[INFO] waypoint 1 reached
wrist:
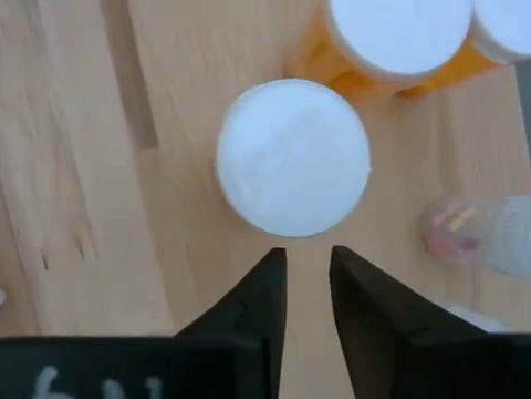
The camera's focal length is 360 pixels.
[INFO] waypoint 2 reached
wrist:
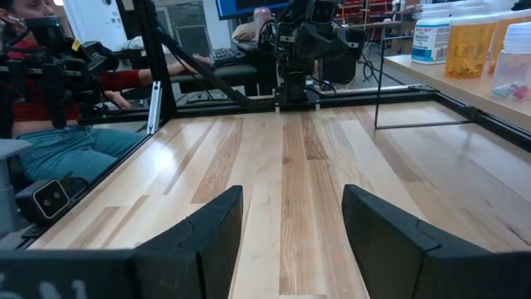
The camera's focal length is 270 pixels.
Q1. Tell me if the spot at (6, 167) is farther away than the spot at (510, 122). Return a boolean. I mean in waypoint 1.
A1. true

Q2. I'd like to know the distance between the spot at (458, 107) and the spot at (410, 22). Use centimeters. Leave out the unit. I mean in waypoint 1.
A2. 10.1

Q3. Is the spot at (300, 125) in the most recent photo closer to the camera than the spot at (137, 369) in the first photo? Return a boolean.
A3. false

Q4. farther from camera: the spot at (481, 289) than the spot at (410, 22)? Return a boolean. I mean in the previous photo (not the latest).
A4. true

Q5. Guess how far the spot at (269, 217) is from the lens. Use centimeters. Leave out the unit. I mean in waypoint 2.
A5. 34.8

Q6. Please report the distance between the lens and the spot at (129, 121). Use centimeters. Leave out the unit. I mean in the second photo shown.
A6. 72.9

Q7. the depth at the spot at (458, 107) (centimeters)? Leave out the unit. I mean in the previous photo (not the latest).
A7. 18.8

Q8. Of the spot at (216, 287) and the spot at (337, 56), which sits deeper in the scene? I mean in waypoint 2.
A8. spot at (337, 56)

